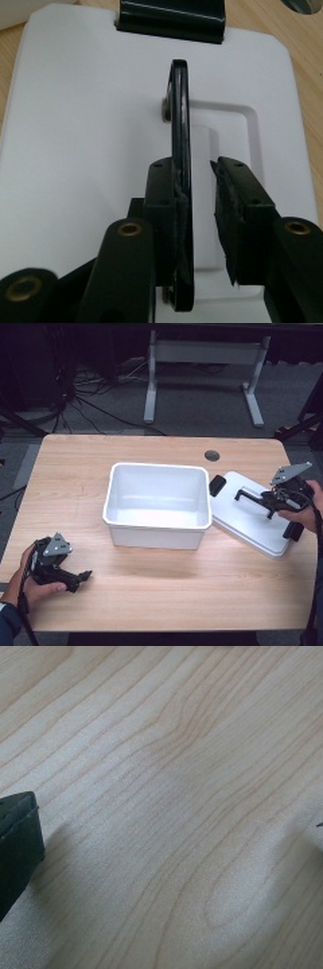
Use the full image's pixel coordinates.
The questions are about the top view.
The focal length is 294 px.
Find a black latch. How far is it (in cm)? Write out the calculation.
Location: (170, 18)
Edges: (117, 22), (225, 22)
Size in the image = 225 - 117 = 108 px
Real size ≈ 7.1 cm
Depth = focal length × real size / size in the image = 294 × 7.1 / 108 = 19.3 cm
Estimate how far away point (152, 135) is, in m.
0.18
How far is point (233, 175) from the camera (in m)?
0.09
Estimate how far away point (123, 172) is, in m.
0.17
